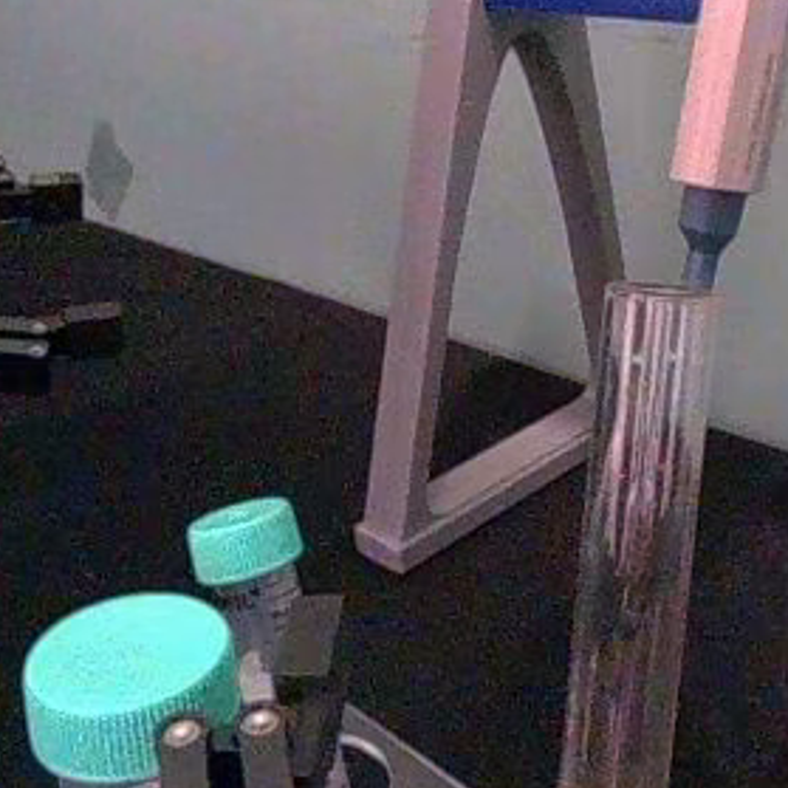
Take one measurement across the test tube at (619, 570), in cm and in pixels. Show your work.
Real size ≈ 1.6 cm
Edge pixels: (581, 567), (688, 577)
Apparent size = √((688 - 581)² + (577 - 567)²) = 107 px
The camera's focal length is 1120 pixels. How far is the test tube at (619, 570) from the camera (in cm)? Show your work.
Depth = focal length · real size / apparent size = 1120 · 1.6 / 107 = 16.7 cm
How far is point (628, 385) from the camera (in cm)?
16.4
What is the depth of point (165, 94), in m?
0.75
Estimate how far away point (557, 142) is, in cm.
44.7
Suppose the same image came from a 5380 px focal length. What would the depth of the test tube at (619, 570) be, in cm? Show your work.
Depth = focal length · real size / apparent size = 5380 · 1.6 / 107 = 80.4 cm
